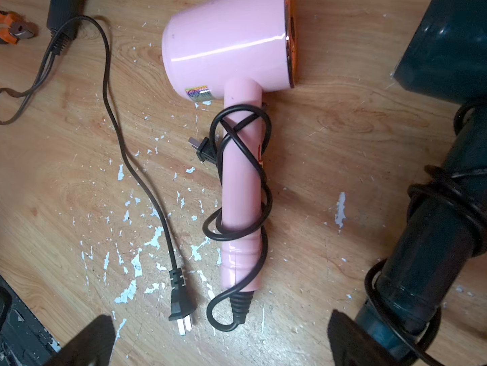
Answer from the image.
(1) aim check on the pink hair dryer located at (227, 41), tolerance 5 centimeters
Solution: No.
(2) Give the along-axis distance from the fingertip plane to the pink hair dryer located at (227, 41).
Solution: 5.8 inches.
